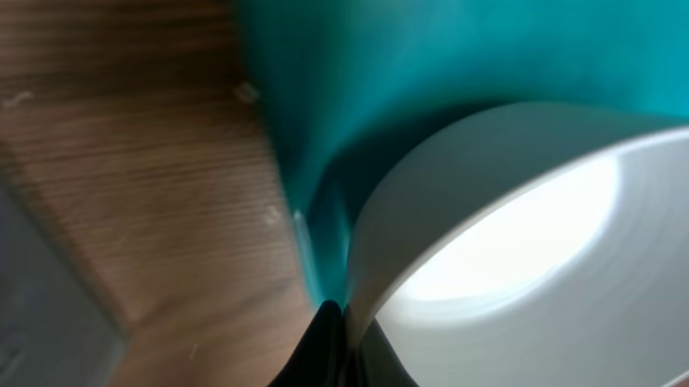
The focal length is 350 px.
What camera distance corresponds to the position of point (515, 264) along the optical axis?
0.13 metres

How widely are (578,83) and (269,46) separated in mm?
93

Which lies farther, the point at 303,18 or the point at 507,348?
the point at 507,348

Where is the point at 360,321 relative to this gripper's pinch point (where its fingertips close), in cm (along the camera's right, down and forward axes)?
(0.4, -0.5, -1.8)

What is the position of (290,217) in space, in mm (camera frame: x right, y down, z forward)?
(-20, 8, 126)

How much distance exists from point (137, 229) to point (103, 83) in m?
0.05

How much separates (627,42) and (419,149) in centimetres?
6.7

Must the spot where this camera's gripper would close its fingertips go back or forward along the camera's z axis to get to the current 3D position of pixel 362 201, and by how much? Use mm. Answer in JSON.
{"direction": "forward", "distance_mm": 27}

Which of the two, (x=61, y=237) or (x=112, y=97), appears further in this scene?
(x=61, y=237)

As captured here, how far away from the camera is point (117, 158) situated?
107 millimetres

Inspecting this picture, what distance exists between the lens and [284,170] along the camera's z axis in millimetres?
115

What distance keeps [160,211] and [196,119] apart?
37mm

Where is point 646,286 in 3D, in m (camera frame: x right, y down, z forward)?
(0.096, 0.030, 0.111)

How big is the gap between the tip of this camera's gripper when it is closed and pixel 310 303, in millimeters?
60

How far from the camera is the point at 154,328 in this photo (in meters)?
0.15

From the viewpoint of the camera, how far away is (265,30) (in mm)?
92

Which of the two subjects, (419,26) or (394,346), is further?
(394,346)

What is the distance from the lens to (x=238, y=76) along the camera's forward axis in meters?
0.10

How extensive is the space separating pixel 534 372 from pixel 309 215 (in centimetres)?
9.6

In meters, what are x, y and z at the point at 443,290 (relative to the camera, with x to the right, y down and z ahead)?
(0.037, 0.037, 0.134)

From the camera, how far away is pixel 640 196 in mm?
108

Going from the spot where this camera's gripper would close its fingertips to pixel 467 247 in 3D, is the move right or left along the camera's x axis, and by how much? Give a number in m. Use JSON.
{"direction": "right", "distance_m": 0.046}

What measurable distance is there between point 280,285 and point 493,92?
10.6 cm

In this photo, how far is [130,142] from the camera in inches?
4.13

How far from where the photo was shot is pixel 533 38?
0.320 ft
